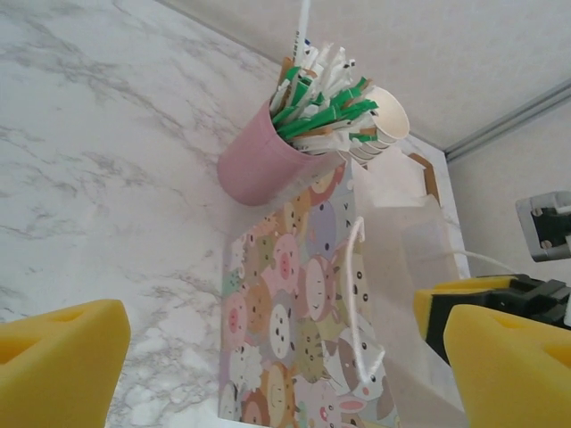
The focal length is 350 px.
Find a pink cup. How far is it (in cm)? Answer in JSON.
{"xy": [259, 164], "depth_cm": 45.7}
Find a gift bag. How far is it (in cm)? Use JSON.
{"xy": [302, 354], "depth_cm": 28.0}
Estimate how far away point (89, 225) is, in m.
0.409
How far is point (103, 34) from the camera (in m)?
0.513
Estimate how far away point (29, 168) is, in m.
0.396
